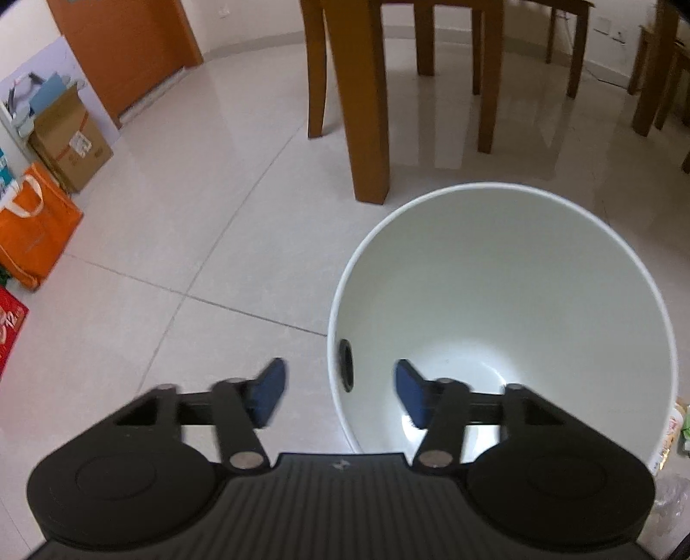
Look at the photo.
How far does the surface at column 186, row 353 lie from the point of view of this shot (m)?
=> 0.467 m.
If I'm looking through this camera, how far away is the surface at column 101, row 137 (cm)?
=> 87.5 cm.
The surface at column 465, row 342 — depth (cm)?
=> 34.5 cm.
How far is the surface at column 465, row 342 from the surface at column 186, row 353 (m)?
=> 0.409 m.
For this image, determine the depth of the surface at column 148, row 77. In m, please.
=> 1.236 m.
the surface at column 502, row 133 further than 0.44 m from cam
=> Yep.
